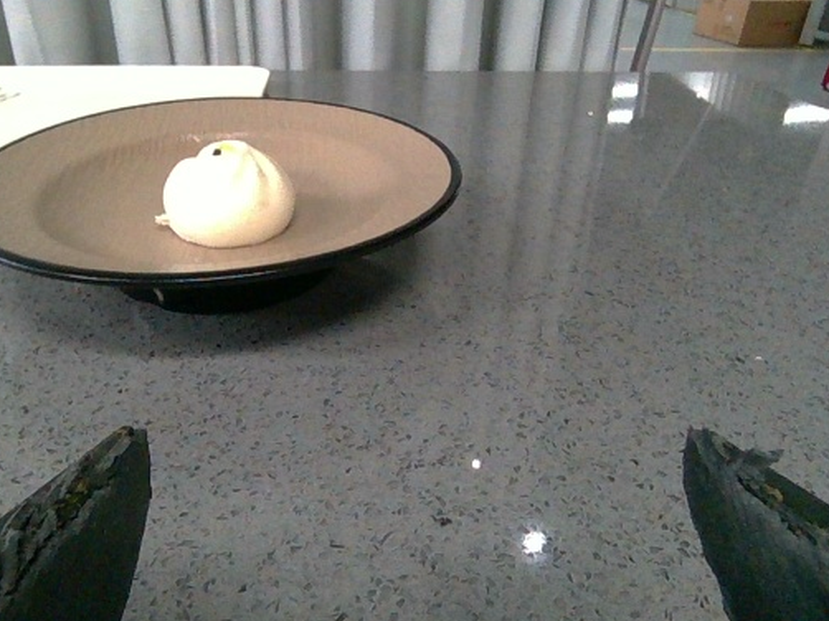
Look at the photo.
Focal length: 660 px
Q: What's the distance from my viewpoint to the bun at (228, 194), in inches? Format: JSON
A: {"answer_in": 10.6}
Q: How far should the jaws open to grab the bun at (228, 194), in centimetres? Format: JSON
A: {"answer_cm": 5.5}
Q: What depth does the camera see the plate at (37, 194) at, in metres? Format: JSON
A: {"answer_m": 0.300}
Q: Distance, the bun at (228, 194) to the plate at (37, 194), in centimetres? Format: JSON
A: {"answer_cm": 9.9}
